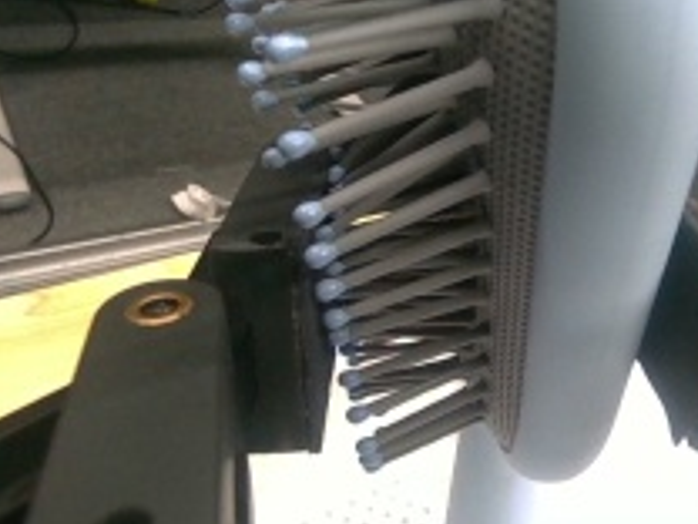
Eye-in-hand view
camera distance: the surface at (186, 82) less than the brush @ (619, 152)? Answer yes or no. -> No.
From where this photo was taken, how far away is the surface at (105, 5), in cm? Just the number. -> 186.7
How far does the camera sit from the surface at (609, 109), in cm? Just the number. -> 6.5
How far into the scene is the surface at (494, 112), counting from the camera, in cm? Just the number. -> 7.5
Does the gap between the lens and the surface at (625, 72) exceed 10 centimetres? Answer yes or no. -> No.
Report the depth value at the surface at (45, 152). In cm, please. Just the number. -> 145.1
